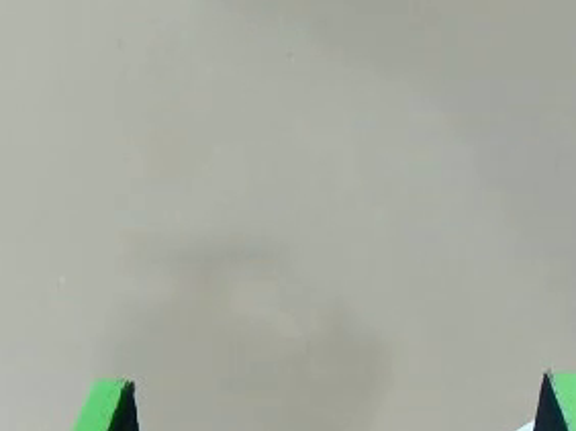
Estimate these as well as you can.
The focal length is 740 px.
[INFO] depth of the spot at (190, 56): 0.452 metres
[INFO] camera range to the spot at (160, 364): 0.457 metres
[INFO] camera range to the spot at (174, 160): 0.454 metres
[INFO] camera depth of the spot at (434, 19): 0.438 metres
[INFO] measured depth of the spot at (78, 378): 0.462 metres
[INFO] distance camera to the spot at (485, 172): 0.438 metres
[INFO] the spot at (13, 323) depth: 0.465 metres
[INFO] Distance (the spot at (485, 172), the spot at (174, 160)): 0.191 metres
